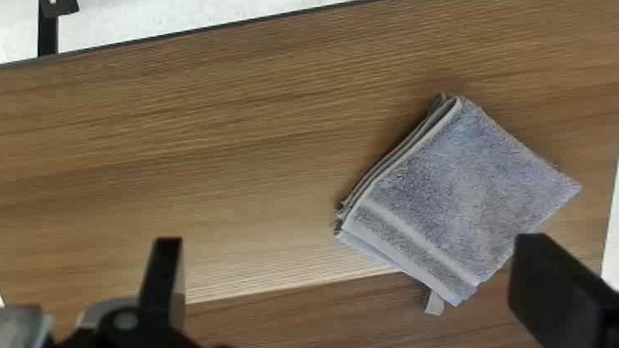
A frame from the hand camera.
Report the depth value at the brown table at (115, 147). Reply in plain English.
Approximately 21.8 inches.
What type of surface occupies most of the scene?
Most of the scene is occupied by a brown surface with a wood-grain pattern.
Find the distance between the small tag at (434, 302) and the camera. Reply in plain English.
Around 27.1 inches.
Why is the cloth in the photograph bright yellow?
The cloth is not bright yellow; it is greyish-blue.
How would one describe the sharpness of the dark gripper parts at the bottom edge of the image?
Blurry and out of focus.
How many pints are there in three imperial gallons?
24 pints
